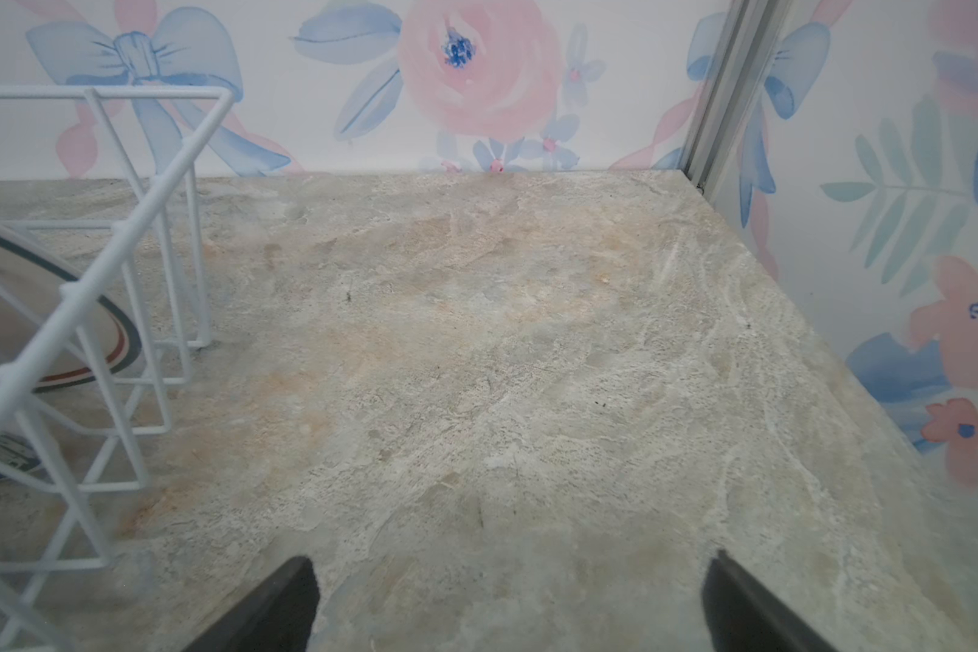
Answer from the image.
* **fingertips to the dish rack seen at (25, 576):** 7.9 inches
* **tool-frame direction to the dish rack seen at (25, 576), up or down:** down
